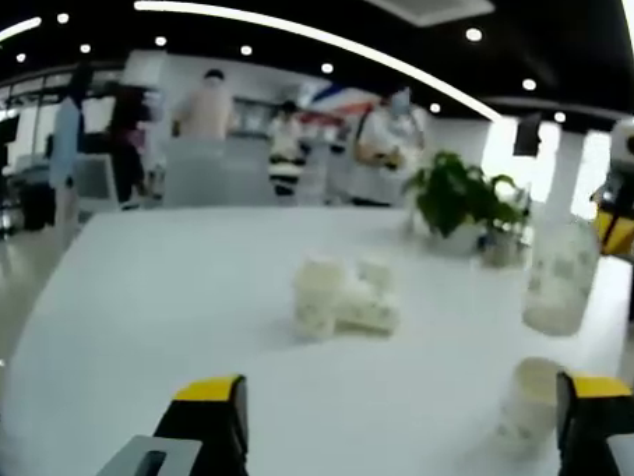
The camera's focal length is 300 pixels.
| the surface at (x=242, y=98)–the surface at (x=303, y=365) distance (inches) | 201.2 |
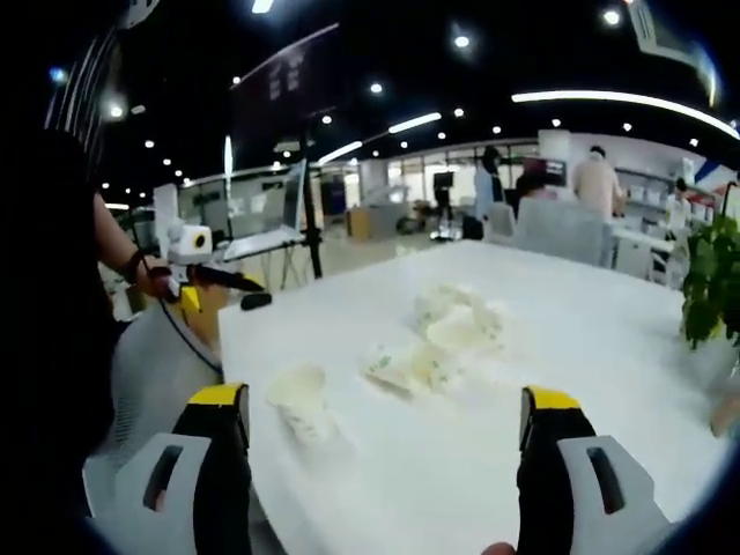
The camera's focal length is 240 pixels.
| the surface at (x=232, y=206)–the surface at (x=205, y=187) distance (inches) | 37.4 |
